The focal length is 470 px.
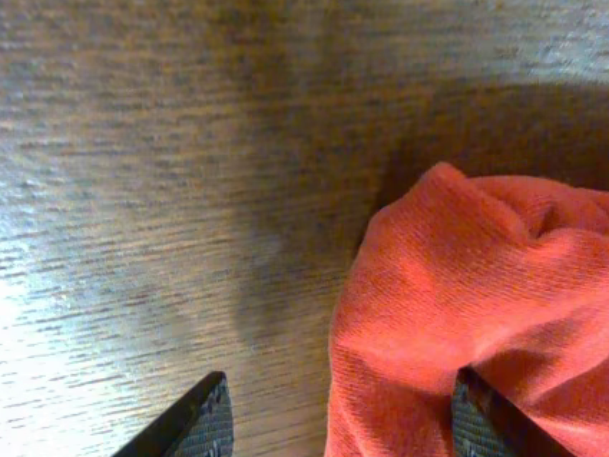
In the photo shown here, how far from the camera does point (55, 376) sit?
10.1 cm

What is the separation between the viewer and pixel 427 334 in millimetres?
89

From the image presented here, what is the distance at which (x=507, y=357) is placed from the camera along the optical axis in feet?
0.31

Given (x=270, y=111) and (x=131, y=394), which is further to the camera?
(x=131, y=394)

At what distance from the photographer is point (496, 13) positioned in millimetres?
74

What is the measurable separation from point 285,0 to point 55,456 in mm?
114

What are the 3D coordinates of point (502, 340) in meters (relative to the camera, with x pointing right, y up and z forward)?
(0.041, -0.023, 0.092)

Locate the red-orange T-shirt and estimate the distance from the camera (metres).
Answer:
(573, 315), 0.090 metres

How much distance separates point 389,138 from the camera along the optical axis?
0.08 m

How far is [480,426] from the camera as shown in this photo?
0.238ft

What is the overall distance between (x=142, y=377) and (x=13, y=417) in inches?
1.11

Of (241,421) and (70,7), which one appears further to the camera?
(241,421)

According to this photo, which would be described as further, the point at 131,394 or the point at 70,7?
the point at 131,394

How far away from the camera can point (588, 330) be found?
0.09m

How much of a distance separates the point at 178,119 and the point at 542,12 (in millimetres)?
63

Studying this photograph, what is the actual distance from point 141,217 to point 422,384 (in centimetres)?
6.4

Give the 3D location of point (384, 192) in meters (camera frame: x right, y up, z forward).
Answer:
(0.016, 0.007, 0.090)

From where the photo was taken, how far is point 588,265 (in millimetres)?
85
